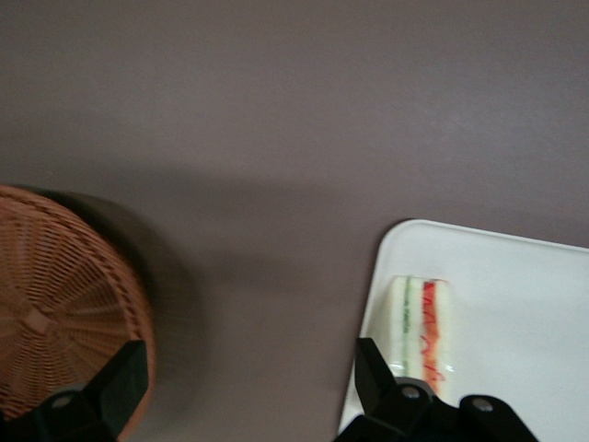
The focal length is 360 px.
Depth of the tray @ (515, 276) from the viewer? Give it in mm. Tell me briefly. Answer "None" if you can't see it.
The distance between the lens and the tray @ (515, 276) is 321mm.
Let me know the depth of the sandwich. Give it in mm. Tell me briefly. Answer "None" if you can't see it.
Seen from the camera, the sandwich lies at a depth of 303mm.
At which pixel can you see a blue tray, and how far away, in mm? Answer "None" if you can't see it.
None
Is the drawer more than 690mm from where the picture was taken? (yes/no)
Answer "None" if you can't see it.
None
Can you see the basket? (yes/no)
Yes.
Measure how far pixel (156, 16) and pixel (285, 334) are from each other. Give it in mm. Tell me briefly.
The real-world distance between pixel (156, 16) and pixel (285, 334) is approximately 321mm.
